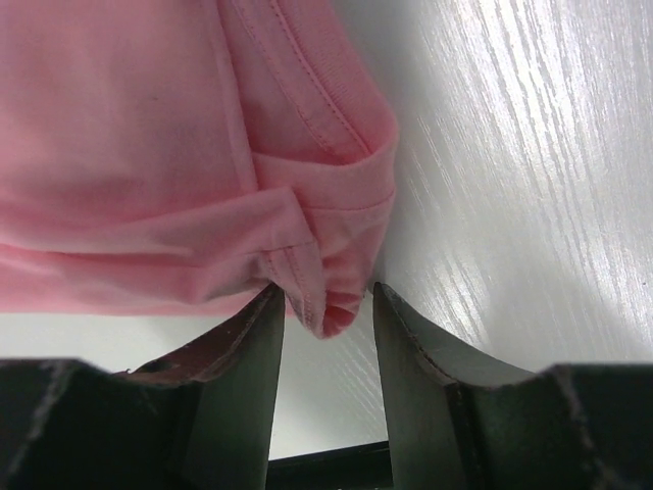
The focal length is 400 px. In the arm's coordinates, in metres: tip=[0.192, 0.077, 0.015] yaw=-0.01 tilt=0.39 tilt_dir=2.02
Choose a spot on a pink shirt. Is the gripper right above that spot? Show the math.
Pink shirt: pixel (198, 147)
Where the gripper would land: (327, 292)
Offset right in the image ≈ -0.038 m
Offset up in the image ≈ 0.056 m
Image right, in the arm's axes = (cos(yaw), sin(yaw)) = (cos(-0.01), sin(-0.01)) = (1.000, -0.010)
Image up, in the arm's axes = (-sin(yaw), cos(yaw)) = (0.010, 1.000)
Move = offset right · image right + offset up · image up = -0.038 · (1.000, -0.010) + 0.056 · (0.010, 1.000) = (-0.037, 0.056) m
New position = tip + move = (0.192, 0.077) + (-0.037, 0.056) = (0.155, 0.133) m
Length of the move = √((-0.037)² + 0.056²) = 0.067 m
Lined up (within 0.02 m)? 0.067 ≥ 0.02, so no
